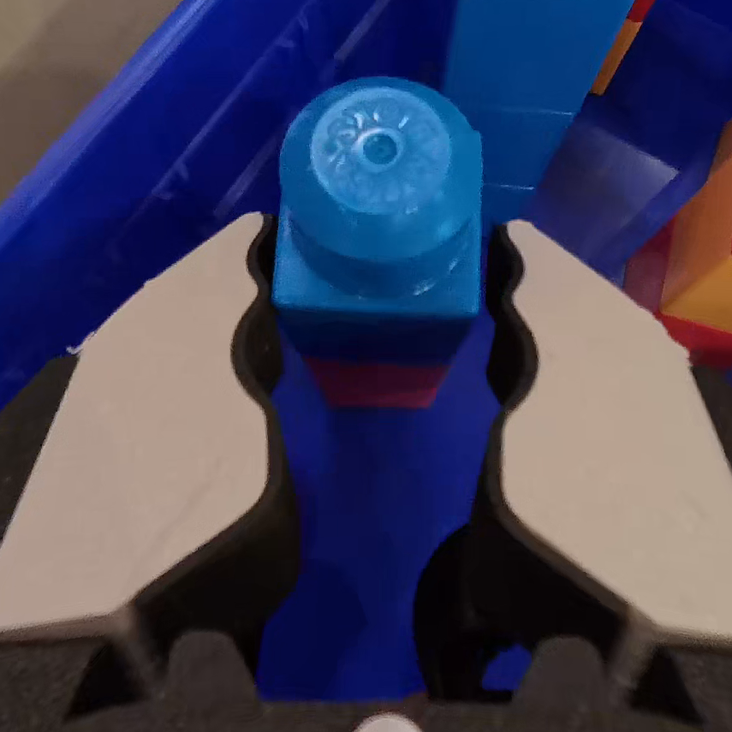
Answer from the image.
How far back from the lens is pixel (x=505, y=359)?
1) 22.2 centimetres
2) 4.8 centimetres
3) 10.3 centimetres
3
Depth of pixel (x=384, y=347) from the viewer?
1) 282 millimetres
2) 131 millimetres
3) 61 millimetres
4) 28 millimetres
2
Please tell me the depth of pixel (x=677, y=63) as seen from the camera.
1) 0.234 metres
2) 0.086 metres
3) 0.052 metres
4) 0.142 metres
1
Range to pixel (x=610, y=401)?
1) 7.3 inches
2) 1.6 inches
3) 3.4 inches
3
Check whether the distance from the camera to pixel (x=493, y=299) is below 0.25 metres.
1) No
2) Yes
2
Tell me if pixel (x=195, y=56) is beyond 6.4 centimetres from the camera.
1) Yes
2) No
1
